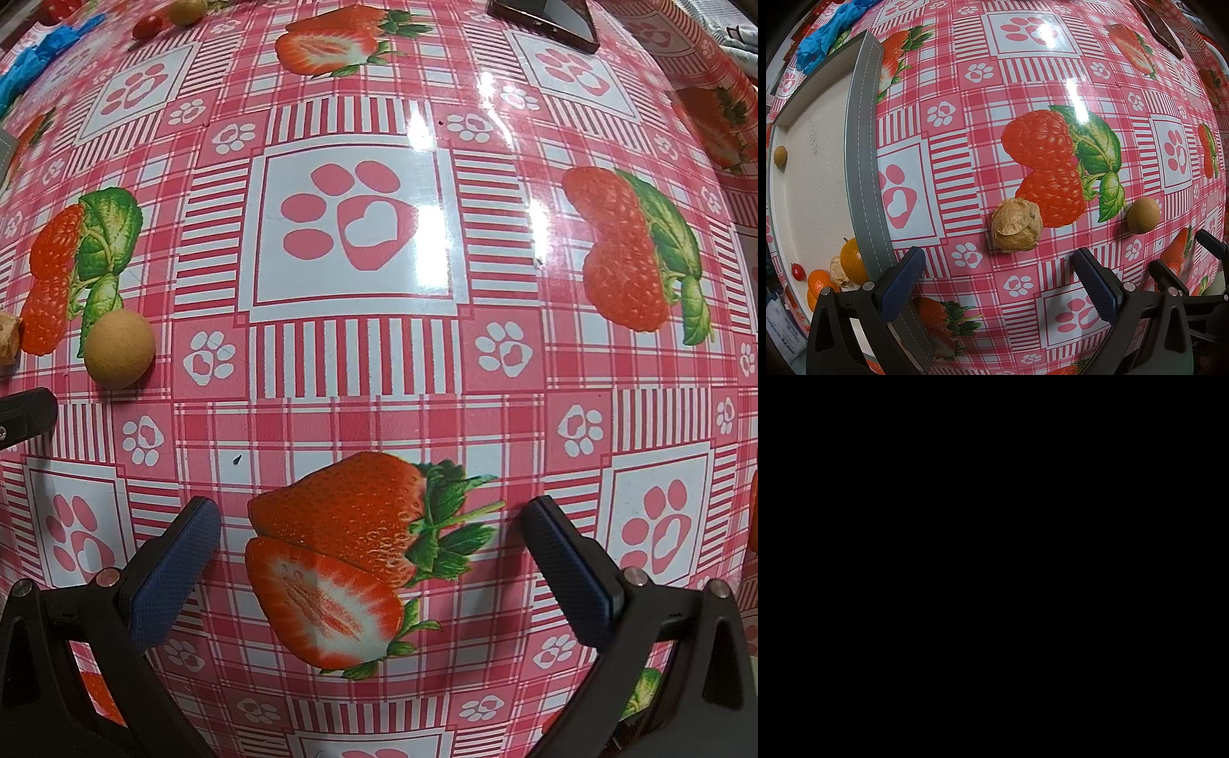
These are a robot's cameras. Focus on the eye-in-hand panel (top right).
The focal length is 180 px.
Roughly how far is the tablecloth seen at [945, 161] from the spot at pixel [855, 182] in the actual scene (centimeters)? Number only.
5.9

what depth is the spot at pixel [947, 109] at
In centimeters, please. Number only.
10.4

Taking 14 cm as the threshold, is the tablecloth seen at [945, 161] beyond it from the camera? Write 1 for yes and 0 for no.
0

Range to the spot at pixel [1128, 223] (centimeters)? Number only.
10.4

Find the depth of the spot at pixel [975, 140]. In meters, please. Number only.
0.106

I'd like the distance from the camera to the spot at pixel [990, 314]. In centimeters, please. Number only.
11.3

